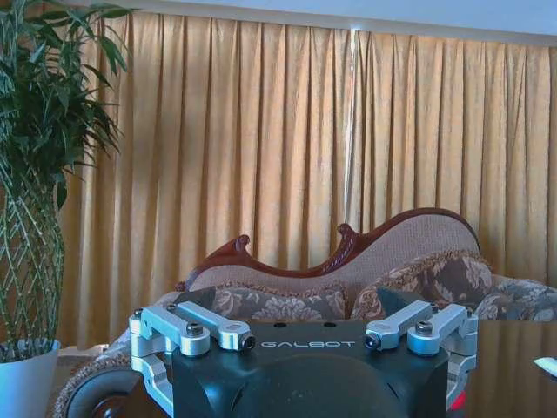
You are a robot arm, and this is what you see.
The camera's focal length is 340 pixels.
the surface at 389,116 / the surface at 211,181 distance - 1.4m
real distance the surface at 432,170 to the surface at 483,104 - 0.6m
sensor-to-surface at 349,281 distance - 1.8m
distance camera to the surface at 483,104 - 2.6m
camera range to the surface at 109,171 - 2.3m
